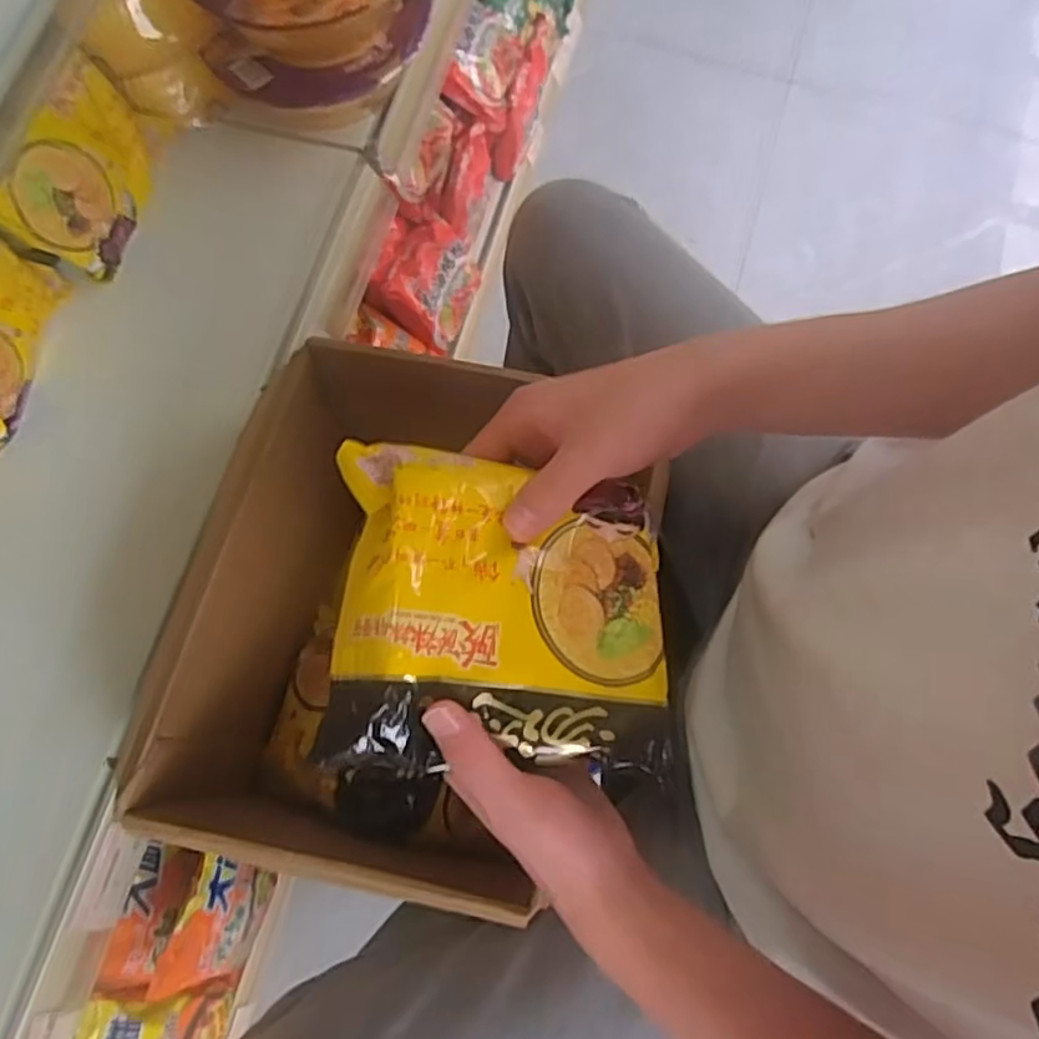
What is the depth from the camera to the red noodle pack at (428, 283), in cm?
95.4
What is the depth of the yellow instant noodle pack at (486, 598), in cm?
33.5
